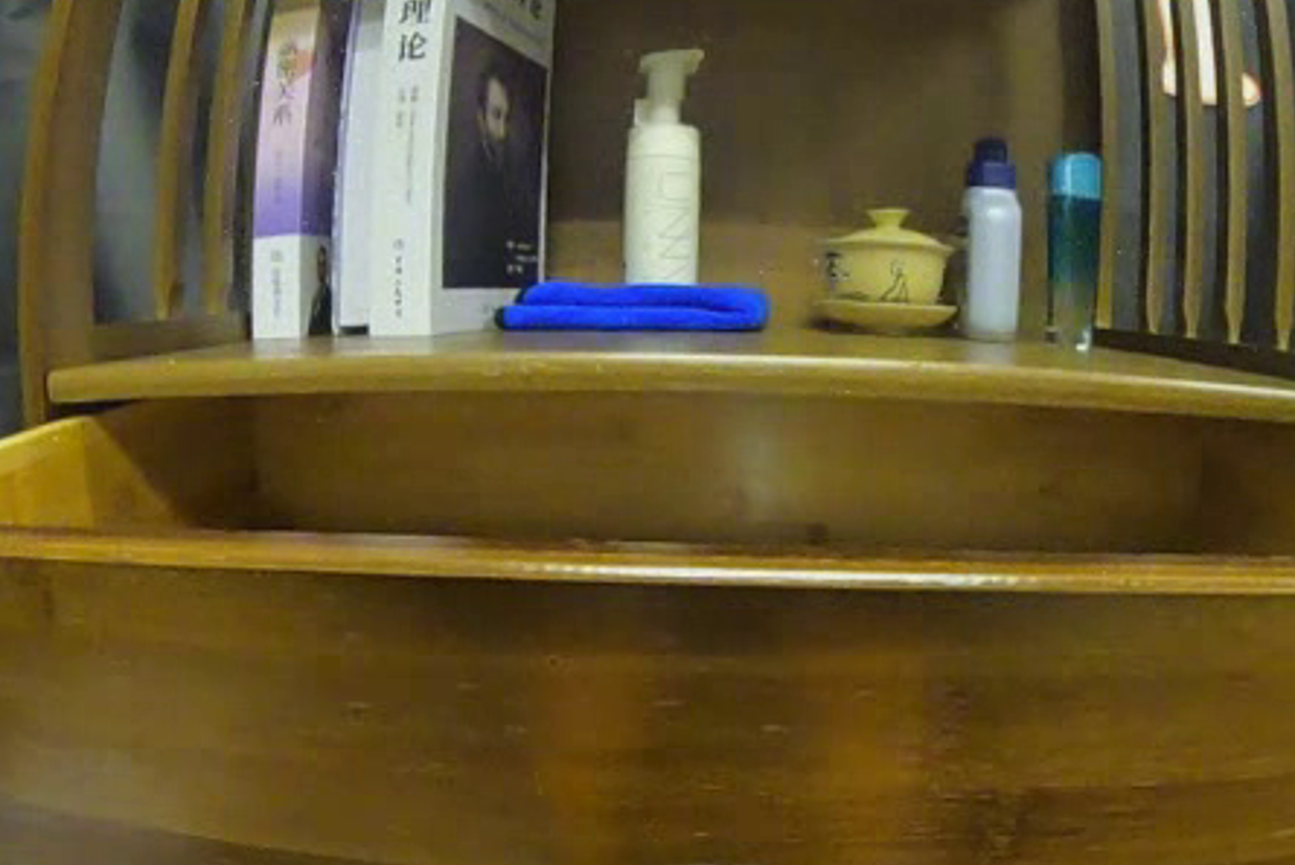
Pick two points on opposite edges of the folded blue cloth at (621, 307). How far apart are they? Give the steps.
Actual size ≈ 13.9 cm
Edges: (510, 305), (769, 310)
Apparent size = √((769 − 510)² + (310 − 305)²) = 259 px
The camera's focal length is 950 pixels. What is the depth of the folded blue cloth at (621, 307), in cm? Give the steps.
Depth = focal length × actual size / apparent size = 950 × 13.9 / 259 = 51.0 cm
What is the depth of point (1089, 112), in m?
0.584
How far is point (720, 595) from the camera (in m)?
0.133
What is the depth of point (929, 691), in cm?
13.7
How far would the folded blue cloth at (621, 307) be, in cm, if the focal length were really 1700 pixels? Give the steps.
Depth = focal length × actual size / apparent size = 1700 × 13.9 / 259 = 91.2 cm
